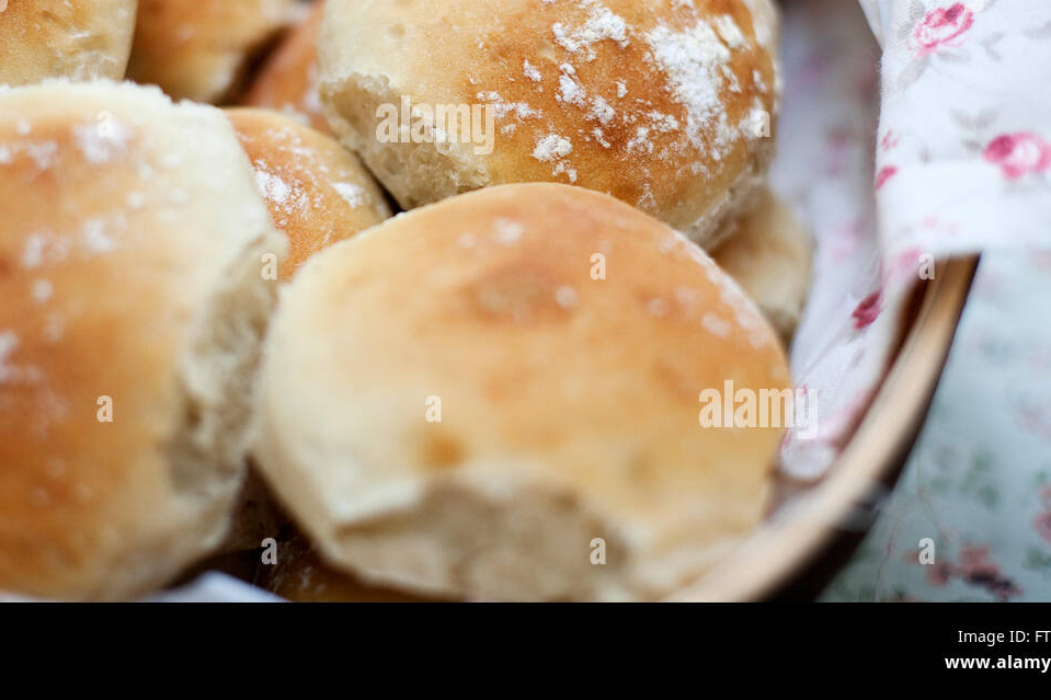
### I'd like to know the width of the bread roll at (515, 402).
8.5 cm

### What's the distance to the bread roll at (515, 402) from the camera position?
24.3 cm

